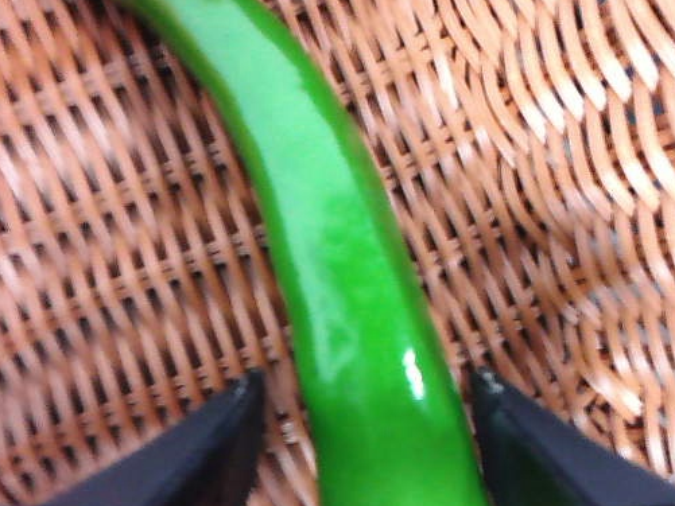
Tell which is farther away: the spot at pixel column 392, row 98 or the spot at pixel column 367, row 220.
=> the spot at pixel column 392, row 98
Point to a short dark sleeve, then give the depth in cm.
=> not in view
